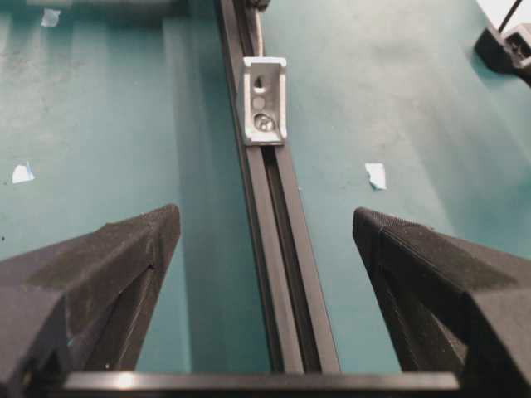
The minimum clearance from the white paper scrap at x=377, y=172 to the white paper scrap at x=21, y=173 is 16.9 centimetres.
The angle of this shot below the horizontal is 51°.
